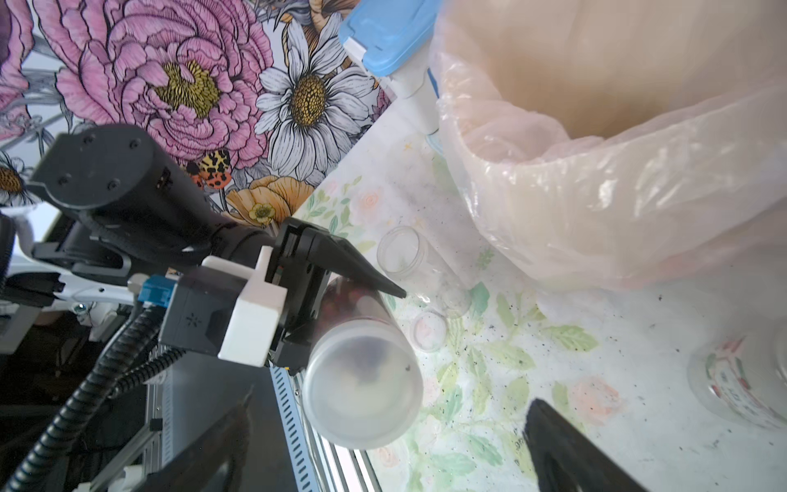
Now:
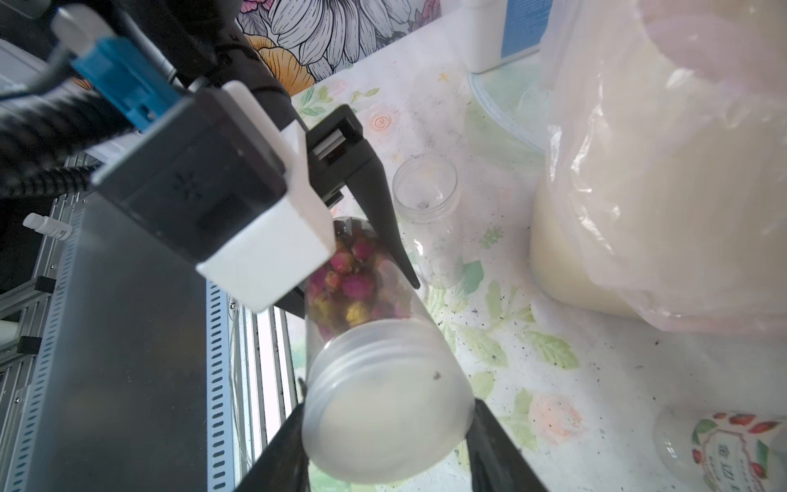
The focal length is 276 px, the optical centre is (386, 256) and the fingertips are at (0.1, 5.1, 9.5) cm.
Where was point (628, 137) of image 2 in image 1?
[489, 190]
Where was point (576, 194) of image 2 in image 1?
[482, 228]
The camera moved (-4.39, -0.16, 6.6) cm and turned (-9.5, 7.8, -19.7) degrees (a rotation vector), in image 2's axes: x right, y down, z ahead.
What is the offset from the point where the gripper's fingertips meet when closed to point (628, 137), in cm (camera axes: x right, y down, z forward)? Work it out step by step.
In image 1: (489, 190)
Lens distortion: small
Corrected for the turn = (489, 190) rotated by (9.5, -7.8, 19.7) degrees = (476, 177)
Shift in x = 476 − 628 = -152 px
Pixels from centre = 476 − 386 = 90 px
Depth = (focal length × move right − pixels from centre × move ahead) / shift = (276 × (-4.39) − 90 × 6.6) / (-152) = (-1211.64 − 594) / (-152) = -1805.64 / (-152) = 11.9 cm
Right of the camera ≈ 10.5 cm
Down from the camera ≈ -4.8 cm
Offset = (right, down, depth) − fingertips = (10.5, -4.8, 11.9) − (0.1, 5.1, 9.5) = (10.4, -9.9, 2.4) cm
Would the fingertips close on that exact spot? no
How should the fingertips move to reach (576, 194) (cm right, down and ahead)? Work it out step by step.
In image 1: (482, 228)
Lens distortion: small
Corrected for the turn = (482, 228) rotated by (9.5, -7.8, 19.7) degrees = (455, 211)
Shift in x = 455 − 576 = -121 px
Pixels from centre = 455 − 386 = 69 px
Depth = (focal length × move right − pixels from centre × move ahead) / shift = (276 × (-4.39) − 69 × 6.6) / (-121) = (-1211.64 − 455.4) / (-121) = -1667.04 / (-121) = 13.8 cm
Right of the camera ≈ 9.6 cm
Down from the camera ≈ -2.9 cm
Offset = (right, down, depth) − fingertips = (9.6, -2.9, 13.8) − (0.1, 5.1, 9.5) = (9.5, -8.0, 4.3) cm
Would the fingertips close on that exact spot? no
